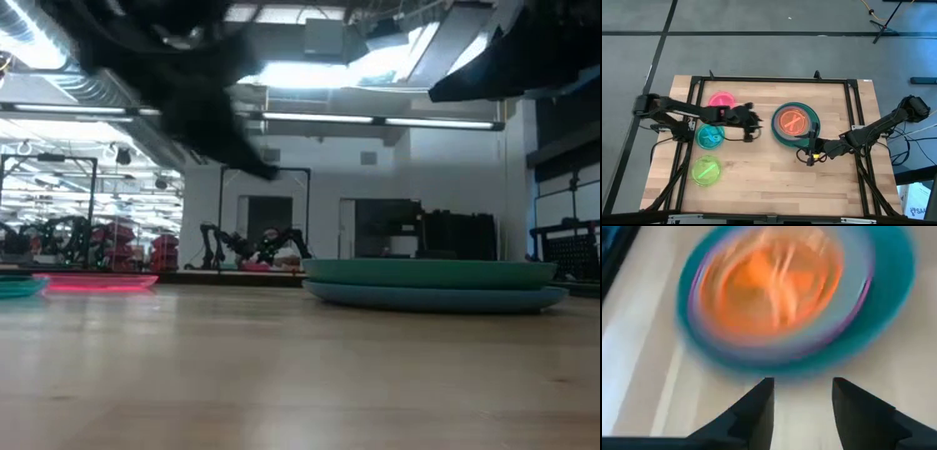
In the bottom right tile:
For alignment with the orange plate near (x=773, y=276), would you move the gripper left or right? left
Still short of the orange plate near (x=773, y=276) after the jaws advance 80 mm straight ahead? yes
